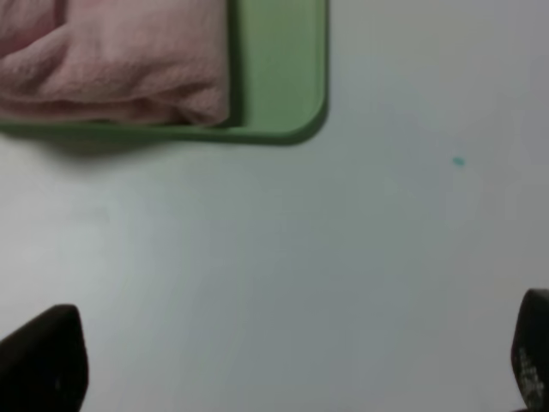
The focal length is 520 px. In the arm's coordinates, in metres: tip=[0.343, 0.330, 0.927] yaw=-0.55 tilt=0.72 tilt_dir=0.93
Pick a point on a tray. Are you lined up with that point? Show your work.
Tray: pixel (280, 85)
Spot straight below the gripper: (255, 364)
Error right in the image ≈ 0.016 m
Error up in the image ≈ 0.195 m
Image right, in the arm's axes = (cos(yaw), sin(yaw)) = (cos(-0.55), sin(-0.55)) = (0.853, -0.523)
Image up, in the arm's axes = (-sin(yaw), cos(yaw)) = (0.523, 0.853)
Move = error right × image right + error up × image up = 0.016 × (0.853, -0.523) + 0.195 × (0.523, 0.853) = (0.116, 0.158) m
Goal = tip + move = (0.343, 0.330) + (0.116, 0.158) = (0.459, 0.488) m
Distance to move = √(0.116² + 0.158²) = 0.196 m
Lined up (within 0.02 m)? 0.196 ≥ 0.02, so no
